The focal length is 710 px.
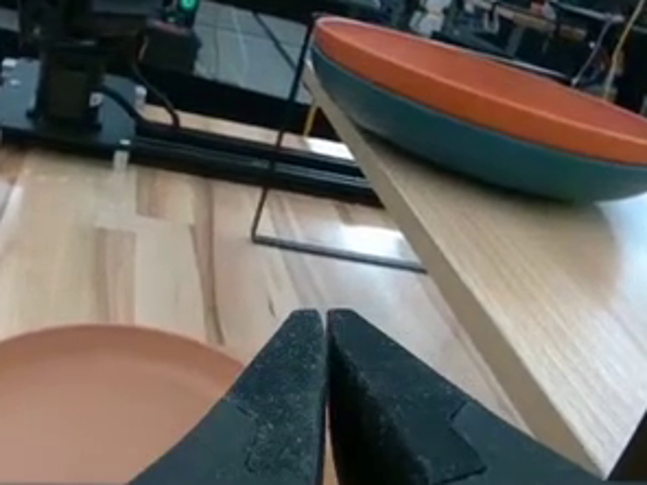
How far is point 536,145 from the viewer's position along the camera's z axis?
1.054ft

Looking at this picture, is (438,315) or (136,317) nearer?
(136,317)

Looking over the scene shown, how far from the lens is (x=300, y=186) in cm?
67.3

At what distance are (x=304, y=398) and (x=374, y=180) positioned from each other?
0.261 metres

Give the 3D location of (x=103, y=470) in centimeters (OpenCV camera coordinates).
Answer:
(-9.7, 10.1, 30.8)

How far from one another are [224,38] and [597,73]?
2.282m

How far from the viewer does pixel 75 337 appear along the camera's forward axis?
0.360 m

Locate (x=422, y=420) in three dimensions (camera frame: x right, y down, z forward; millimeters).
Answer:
(10, 17, 71)

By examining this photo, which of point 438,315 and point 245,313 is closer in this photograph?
point 245,313

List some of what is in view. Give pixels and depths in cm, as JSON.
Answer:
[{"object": "dark teal plate", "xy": [530, 162], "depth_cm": 32.8}]

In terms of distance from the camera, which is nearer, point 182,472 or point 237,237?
point 182,472

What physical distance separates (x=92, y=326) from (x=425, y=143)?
0.194 m

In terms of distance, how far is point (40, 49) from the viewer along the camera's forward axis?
566 millimetres

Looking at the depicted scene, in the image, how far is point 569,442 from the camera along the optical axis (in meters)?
0.177

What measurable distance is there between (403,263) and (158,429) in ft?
0.987

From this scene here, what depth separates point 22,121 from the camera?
1.872 feet

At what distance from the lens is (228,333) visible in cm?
43.3

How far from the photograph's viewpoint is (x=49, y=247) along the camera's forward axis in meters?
0.453
